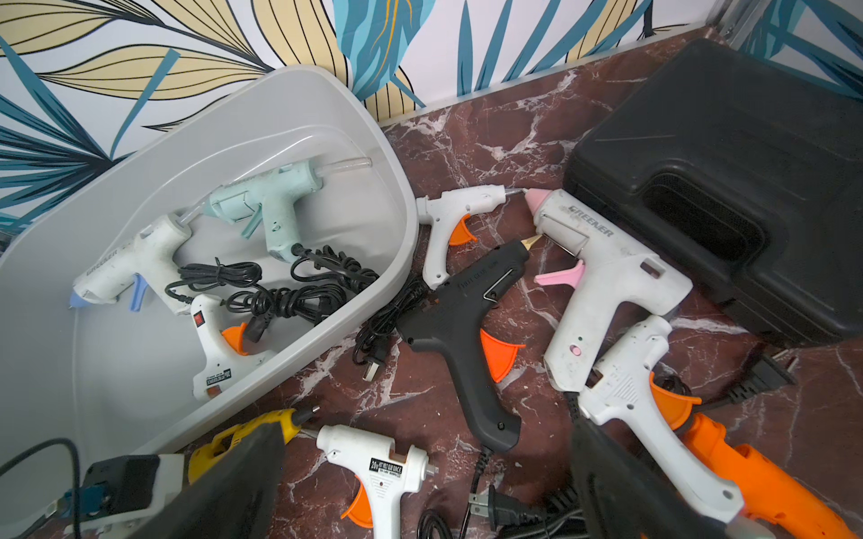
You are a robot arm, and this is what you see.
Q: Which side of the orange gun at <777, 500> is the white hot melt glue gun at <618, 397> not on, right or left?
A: Right
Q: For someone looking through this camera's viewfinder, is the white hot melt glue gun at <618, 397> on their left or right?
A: Right
